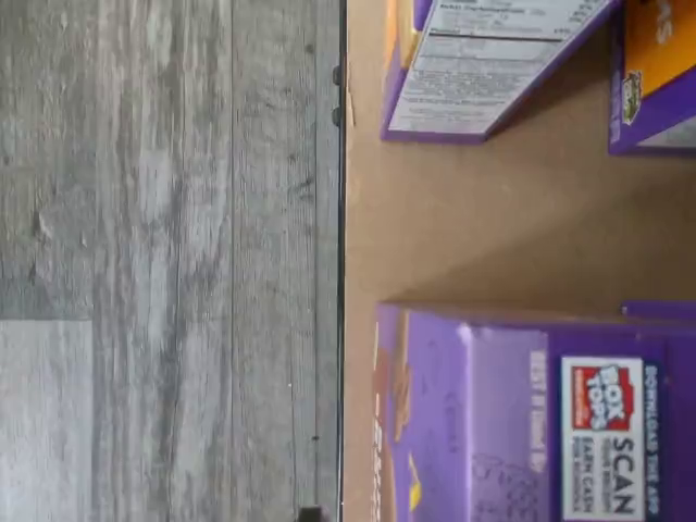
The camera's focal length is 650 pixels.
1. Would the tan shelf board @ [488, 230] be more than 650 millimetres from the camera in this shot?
No.
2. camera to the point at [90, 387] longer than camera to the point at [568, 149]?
Yes.
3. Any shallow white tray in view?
No.
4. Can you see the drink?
No.
